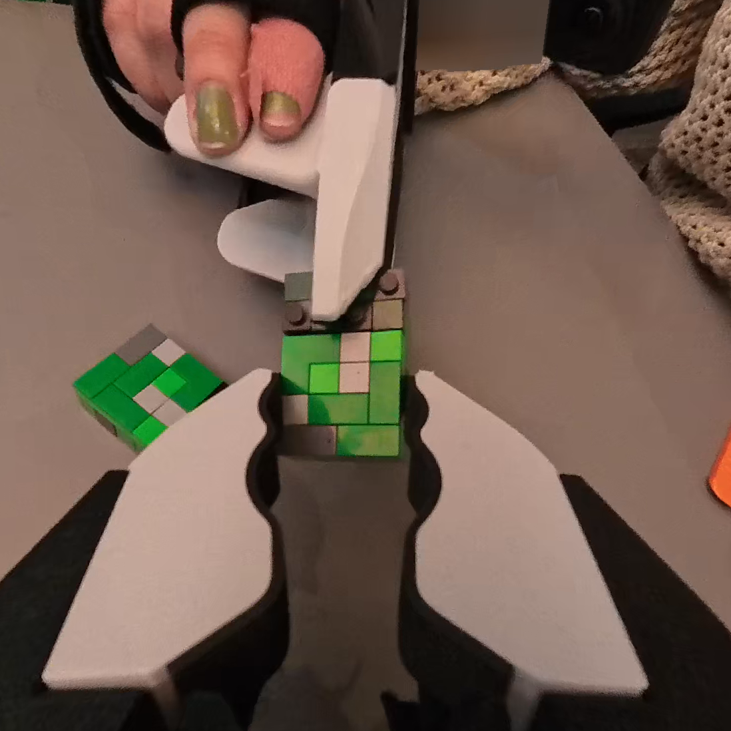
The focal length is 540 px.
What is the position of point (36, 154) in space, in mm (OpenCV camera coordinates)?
(-134, -84, 219)

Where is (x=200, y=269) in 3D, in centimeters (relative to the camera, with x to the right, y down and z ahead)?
(-6.6, -3.7, 21.4)

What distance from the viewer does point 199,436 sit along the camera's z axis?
10.0 centimetres

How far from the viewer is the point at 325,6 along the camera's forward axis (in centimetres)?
14.2

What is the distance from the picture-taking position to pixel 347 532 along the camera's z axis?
0.176 meters

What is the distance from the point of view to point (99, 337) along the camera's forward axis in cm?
18.6

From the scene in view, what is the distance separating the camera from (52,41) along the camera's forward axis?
0.837 ft

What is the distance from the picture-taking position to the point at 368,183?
13.0 centimetres

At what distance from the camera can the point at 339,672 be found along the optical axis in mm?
153

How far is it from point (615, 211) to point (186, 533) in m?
0.309

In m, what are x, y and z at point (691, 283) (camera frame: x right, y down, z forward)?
(0.172, -0.042, 0.301)

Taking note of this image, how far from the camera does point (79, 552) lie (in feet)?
0.240

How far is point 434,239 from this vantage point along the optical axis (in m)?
0.262
